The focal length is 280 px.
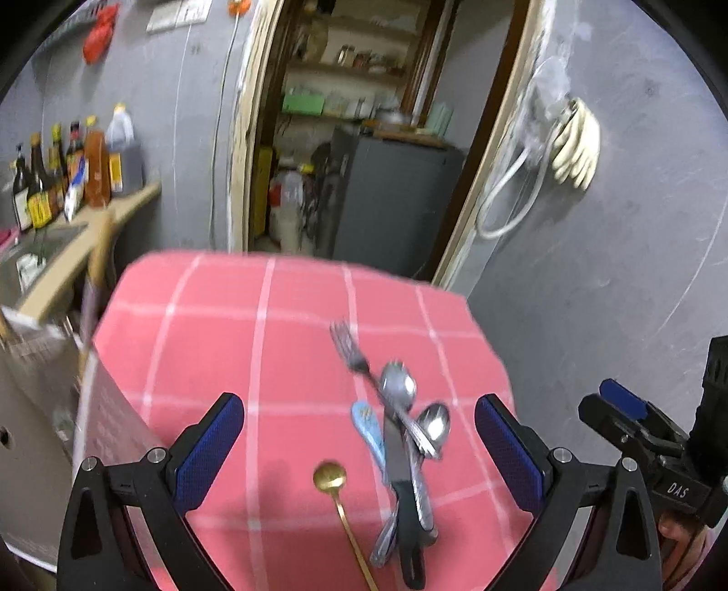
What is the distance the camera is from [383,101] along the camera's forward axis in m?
1.48

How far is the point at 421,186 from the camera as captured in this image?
1.06m

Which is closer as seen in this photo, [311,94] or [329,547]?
[329,547]

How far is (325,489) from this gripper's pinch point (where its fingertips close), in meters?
0.12

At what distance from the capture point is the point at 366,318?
33.8 cm

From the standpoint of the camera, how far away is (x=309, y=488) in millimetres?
190

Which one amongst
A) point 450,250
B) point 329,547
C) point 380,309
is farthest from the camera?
point 450,250

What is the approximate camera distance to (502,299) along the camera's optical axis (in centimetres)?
82.4

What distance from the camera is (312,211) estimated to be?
1.62 m

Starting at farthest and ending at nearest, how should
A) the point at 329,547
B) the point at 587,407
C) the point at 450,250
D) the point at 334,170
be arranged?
the point at 334,170
the point at 450,250
the point at 329,547
the point at 587,407

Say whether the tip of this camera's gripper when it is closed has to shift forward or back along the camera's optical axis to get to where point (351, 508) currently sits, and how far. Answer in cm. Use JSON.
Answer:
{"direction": "forward", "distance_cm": 5.6}

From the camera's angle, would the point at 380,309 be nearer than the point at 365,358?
No

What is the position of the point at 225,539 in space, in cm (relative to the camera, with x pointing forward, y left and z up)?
(13.9, 9.9, -16.4)

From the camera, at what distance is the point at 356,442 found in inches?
9.09

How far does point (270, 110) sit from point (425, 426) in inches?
73.08

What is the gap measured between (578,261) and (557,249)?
80 millimetres

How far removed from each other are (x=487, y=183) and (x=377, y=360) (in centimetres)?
70.7

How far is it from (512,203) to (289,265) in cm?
72.9

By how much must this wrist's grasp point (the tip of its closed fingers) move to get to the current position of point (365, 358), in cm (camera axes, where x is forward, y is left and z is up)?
(16.8, -0.7, -1.0)

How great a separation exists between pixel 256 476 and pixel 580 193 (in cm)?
84.0

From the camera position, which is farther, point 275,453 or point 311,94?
point 311,94

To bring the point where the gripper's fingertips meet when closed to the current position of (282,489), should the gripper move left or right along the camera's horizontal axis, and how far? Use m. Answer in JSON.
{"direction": "left", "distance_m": 0.060}

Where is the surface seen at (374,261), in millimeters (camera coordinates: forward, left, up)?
(1291, -71, 261)

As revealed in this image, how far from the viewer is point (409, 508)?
0.18 metres

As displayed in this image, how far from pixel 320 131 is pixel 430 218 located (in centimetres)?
108.4

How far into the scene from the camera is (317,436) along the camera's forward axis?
22.5 cm

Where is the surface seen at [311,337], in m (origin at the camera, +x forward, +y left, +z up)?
(0.290, 0.050, -0.021)
